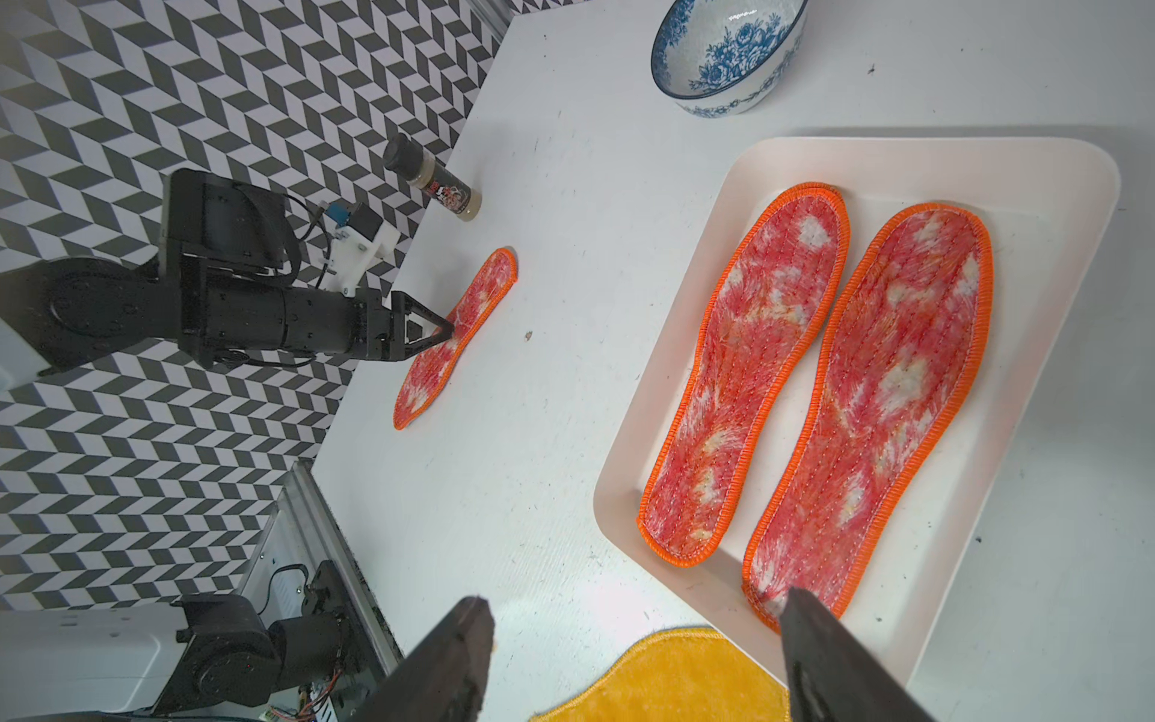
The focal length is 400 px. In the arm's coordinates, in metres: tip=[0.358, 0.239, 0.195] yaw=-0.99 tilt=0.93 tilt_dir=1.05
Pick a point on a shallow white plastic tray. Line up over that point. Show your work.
Shallow white plastic tray: at (1041, 186)
Spot straight below the gripper: (763, 560)
Offset right in the picture ≈ 0.156 m
Offset up in the picture ≈ 0.168 m
Picture right, in the arm's axes = (cos(yaw), sin(yaw)) = (cos(-0.99), sin(-0.99)) = (0.549, -0.836)
Picture up, in the arm's axes = (-sin(yaw), cos(yaw)) = (0.836, 0.549)
Move = offset right × picture right + offset up × picture up = 0.156 × (0.549, -0.836) + 0.168 × (0.836, 0.549) = (0.226, -0.038) m
Goal = tip + move = (0.358, 0.239) + (0.226, -0.038) = (0.584, 0.201) m
Length of the move = √(0.226² + (-0.038)²) = 0.229 m
Lined up before moving (within 0.02 m)? 0.229 ≥ 0.02, so no
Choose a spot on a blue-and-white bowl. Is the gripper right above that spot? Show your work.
Blue-and-white bowl: at (723, 43)
Spot straight below the gripper: (763, 560)
Offset right in the picture ≈ 0.015 m (as if seen from straight overhead; perspective puts the point's pixel left of the landing spot)
Offset up in the picture ≈ 0.379 m
Picture right, in the arm's axes = (cos(yaw), sin(yaw)) = (cos(-0.99), sin(-0.99)) = (0.549, -0.836)
Picture up, in the arm's axes = (-sin(yaw), cos(yaw)) = (0.836, 0.549)
Move = offset right × picture right + offset up × picture up = 0.015 × (0.549, -0.836) + 0.379 × (0.836, 0.549) = (0.325, 0.196) m
Goal = tip + move = (0.358, 0.239) + (0.325, 0.196) = (0.683, 0.435) m
Length of the move = √(0.325² + 0.196²) = 0.380 m
Lined up (within 0.02 m)? 0.380 ≥ 0.02, so no
